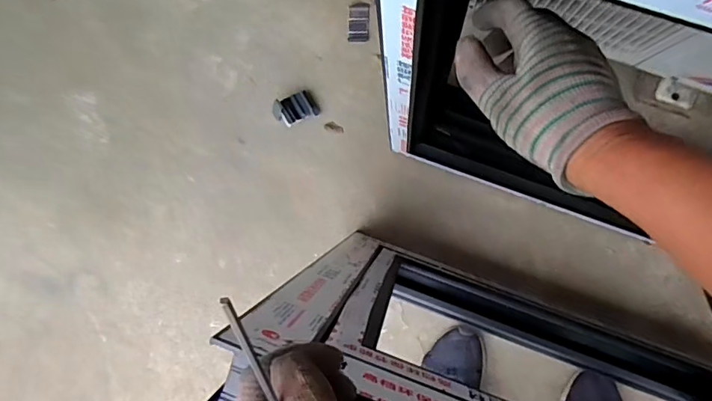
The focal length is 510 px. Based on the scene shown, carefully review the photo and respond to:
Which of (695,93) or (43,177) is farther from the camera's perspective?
(43,177)

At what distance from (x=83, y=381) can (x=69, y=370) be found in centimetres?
4.3

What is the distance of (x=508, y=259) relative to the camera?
0.939m

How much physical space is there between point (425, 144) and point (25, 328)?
936mm

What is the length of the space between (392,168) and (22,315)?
0.852 metres

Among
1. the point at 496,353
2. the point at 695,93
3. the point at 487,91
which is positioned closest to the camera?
the point at 487,91

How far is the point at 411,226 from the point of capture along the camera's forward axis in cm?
94.8

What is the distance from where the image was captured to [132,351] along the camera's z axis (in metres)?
1.050

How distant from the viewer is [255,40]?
97.3cm

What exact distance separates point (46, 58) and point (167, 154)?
31.4cm

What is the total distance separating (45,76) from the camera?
1018 mm

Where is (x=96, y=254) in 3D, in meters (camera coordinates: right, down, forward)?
(-0.522, 0.109, 1.022)

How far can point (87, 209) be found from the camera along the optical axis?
1005 millimetres

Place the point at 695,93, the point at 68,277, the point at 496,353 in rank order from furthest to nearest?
the point at 68,277 > the point at 496,353 > the point at 695,93

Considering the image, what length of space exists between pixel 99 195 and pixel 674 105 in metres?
1.055

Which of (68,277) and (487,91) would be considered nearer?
(487,91)

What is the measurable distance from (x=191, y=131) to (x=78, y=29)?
32.1cm

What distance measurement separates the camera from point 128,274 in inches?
39.85

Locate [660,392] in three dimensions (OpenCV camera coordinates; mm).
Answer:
(494, 311, 824)

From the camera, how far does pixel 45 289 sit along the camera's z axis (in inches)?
41.66

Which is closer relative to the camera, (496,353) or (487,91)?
(487,91)

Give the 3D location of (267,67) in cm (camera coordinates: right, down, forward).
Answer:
(-17.0, -25.5, 97.6)

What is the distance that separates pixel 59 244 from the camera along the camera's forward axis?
1.032 meters
